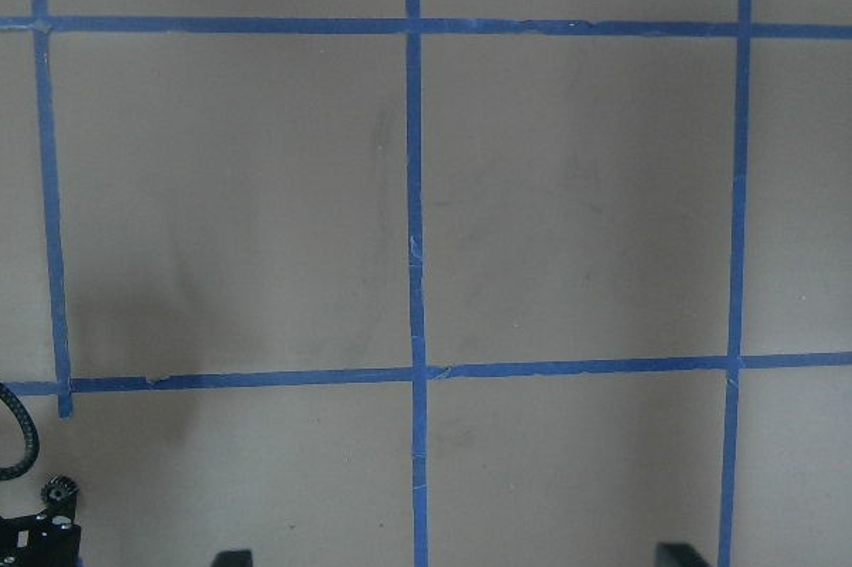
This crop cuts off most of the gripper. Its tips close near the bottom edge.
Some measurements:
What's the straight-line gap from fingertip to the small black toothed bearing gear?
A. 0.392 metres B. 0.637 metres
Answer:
A
